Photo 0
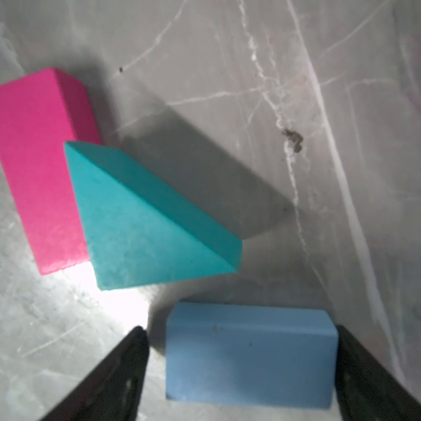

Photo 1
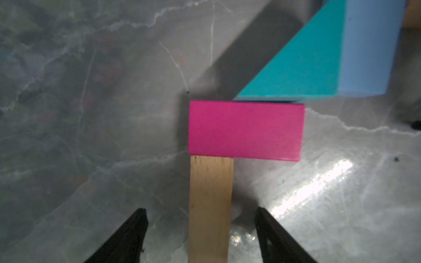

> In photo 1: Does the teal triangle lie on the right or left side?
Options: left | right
right
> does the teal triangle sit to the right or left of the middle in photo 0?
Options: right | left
left
